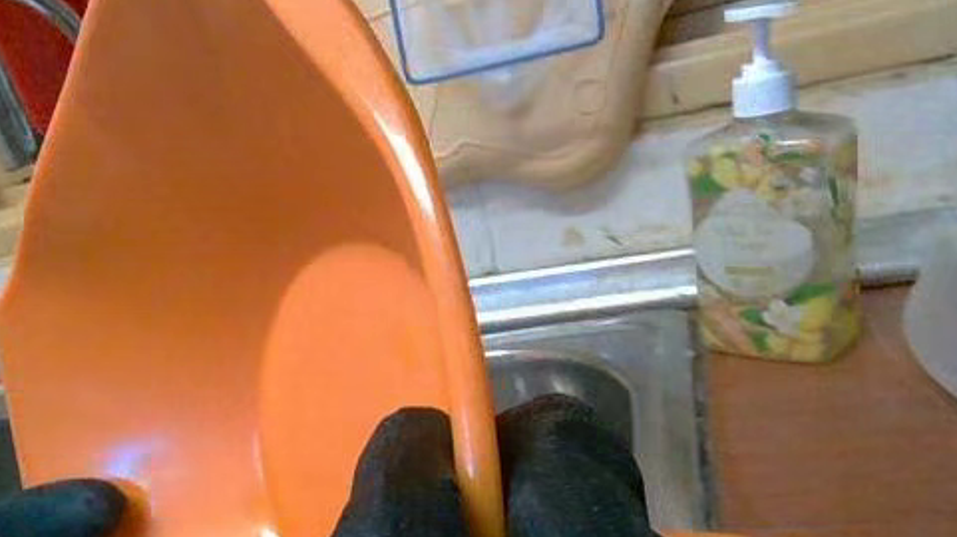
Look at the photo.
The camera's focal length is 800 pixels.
Question: How far is the soap bottle from me, looking through this camera? Give it in m.
Answer: 0.389

Question: Looking at the picture, what's the actual width of the label? Give it in m.
Answer: 0.057

Question: If I'm looking through this camera, how far away is the label? Give it in m.
Answer: 0.411

Question: What's the straight distance from the label @ <757, 253> over to the soap bottle @ <774, 174>? Give it in m.
Answer: 0.042

